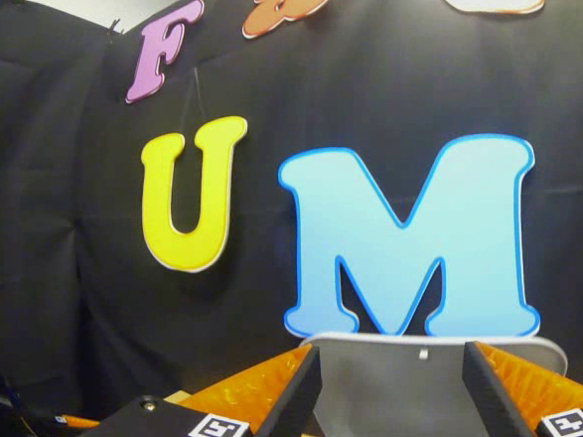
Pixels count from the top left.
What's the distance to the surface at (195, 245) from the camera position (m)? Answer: roughly 0.511 m
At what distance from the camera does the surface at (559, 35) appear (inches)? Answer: roughly 9.8 in
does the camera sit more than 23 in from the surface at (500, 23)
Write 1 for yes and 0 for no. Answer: 0
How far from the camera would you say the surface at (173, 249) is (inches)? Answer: roughly 21.4 in
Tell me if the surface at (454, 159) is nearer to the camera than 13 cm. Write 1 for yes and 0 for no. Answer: 0
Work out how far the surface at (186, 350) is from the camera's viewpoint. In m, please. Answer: roughly 0.580 m
